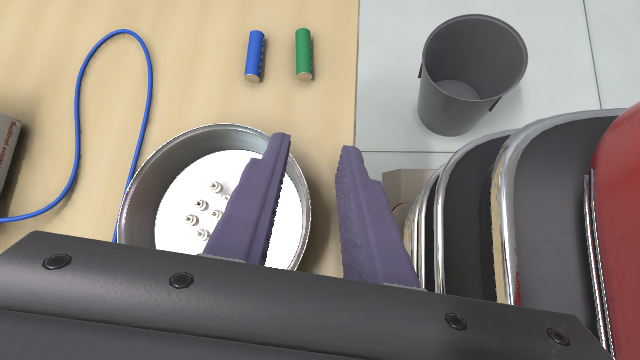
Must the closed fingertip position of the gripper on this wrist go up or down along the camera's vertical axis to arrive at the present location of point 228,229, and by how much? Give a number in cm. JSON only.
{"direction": "down", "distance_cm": 2.9}

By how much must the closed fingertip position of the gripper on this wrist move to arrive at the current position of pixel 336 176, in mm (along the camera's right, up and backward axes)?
(14, -11, 5)

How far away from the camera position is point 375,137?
1.090 metres

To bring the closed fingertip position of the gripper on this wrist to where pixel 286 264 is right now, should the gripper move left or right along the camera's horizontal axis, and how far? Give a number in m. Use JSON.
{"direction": "left", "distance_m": 0.022}

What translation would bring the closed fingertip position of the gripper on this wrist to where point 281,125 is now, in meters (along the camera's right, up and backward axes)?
(-0.031, 0.036, -0.104)

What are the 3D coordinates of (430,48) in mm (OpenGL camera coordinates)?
(291, 346, -904)

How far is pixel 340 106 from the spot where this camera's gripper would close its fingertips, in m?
0.115

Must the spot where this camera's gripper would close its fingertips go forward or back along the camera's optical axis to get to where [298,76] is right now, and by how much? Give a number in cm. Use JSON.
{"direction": "forward", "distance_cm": 10.3}

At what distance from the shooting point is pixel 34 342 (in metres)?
0.052

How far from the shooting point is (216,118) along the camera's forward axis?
12.71 inches

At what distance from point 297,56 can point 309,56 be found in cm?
1.1

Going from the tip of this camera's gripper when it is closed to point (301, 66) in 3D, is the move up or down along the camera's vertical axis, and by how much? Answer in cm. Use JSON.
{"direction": "up", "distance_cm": 8.9}

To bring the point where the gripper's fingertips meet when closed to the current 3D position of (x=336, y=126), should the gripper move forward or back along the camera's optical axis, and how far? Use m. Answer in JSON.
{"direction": "forward", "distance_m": 0.096}

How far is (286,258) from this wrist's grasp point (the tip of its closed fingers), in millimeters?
98

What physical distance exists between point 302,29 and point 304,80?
0.048 metres

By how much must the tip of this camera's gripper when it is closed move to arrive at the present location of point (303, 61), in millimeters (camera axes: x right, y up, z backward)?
(-11, 93, -102)

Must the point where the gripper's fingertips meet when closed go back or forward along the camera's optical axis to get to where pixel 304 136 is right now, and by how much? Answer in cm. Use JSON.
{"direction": "forward", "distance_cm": 9.8}

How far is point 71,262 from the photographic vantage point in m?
0.068

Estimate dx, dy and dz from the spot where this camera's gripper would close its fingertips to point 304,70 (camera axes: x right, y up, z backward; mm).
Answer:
(-10, 85, -99)

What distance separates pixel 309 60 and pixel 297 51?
1.5cm
